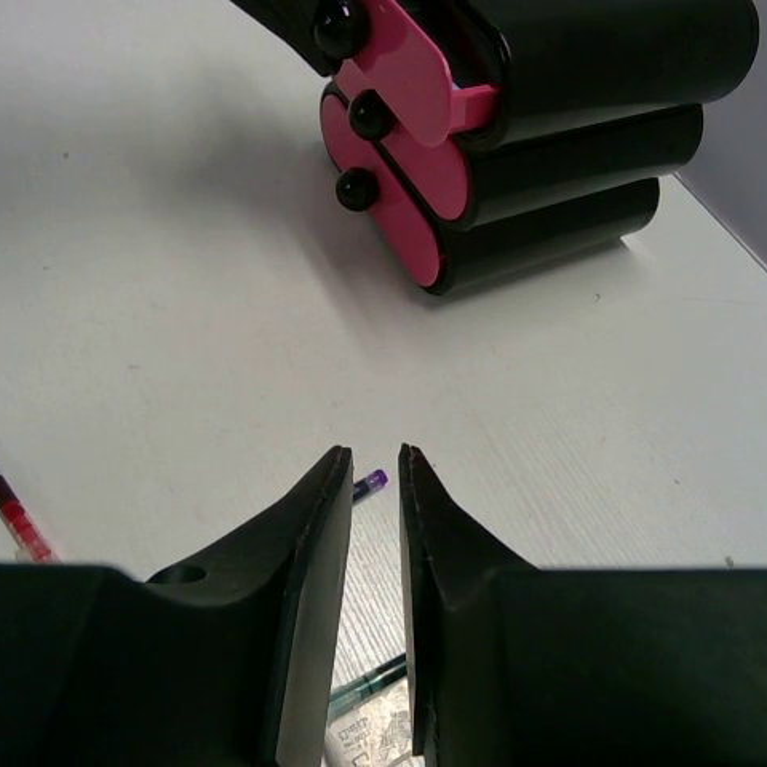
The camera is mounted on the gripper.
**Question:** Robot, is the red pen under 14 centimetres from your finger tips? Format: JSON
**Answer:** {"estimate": false}

